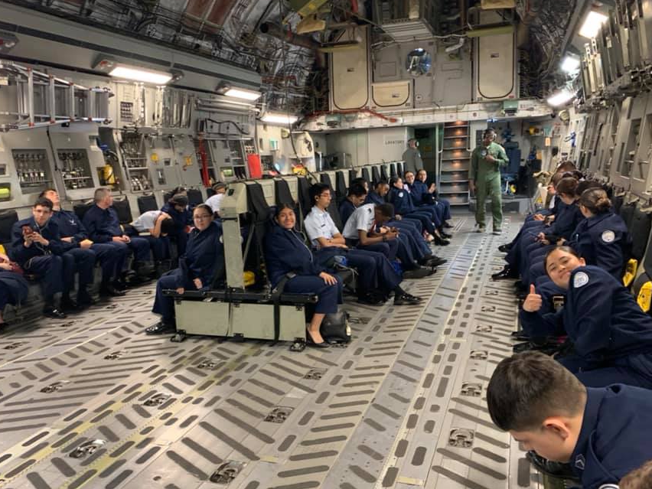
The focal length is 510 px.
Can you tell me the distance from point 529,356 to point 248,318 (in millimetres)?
3775

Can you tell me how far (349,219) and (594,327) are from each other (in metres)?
4.68

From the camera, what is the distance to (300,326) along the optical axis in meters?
5.00

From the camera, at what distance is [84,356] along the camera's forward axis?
493cm

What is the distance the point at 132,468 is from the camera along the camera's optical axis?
3.06m

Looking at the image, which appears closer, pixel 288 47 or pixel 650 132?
pixel 650 132

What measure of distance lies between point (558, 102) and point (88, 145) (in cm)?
1092

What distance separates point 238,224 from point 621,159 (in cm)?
541

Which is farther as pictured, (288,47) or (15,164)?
(288,47)

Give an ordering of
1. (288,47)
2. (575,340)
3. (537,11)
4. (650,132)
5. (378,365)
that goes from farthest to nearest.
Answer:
1. (288,47)
2. (537,11)
3. (650,132)
4. (378,365)
5. (575,340)

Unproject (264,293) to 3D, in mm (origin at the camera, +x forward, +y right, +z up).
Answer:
(5121, -618, -491)

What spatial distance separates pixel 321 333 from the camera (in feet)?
16.8

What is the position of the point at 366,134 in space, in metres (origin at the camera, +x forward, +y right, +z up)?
(15.16, 1.17, 3.23)

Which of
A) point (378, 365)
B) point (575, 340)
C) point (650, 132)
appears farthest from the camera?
point (650, 132)

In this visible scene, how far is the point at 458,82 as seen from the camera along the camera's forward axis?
1452 centimetres

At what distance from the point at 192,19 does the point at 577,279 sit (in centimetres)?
895

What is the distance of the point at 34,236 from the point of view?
242 inches

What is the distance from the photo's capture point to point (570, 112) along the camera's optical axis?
1275 cm

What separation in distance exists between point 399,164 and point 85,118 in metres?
6.98

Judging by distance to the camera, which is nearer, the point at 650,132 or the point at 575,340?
the point at 575,340

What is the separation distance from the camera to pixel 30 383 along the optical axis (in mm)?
4356

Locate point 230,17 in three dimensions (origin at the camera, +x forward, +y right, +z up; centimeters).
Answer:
(1048, -195, 463)

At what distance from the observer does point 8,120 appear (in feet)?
23.0
